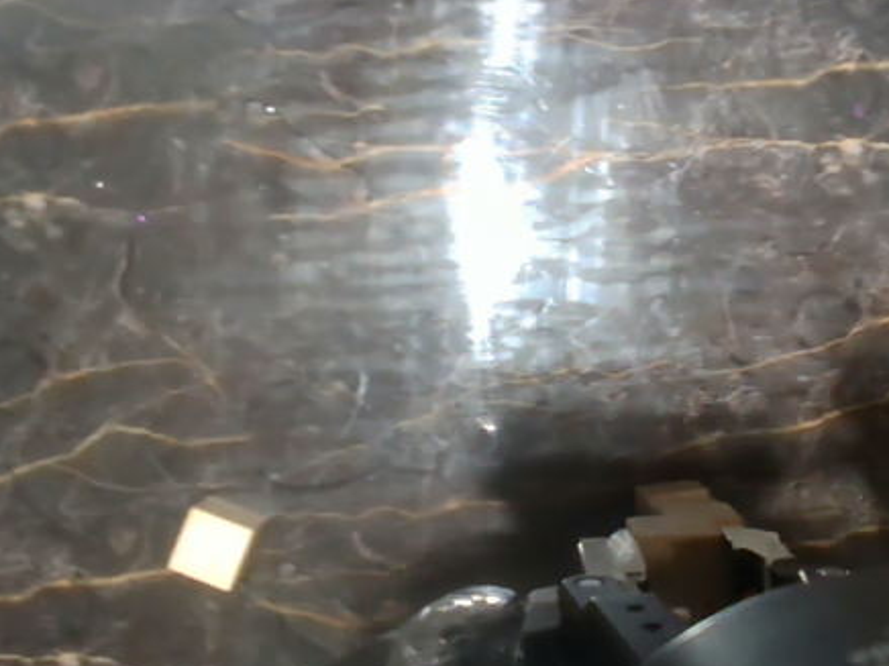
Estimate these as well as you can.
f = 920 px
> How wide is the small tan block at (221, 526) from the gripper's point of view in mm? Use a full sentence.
A grasp on the small tan block at (221, 526) requires a jaw opening of about 21 mm.
